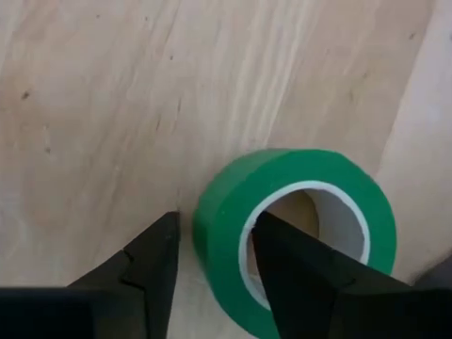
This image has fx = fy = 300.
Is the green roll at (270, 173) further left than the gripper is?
no
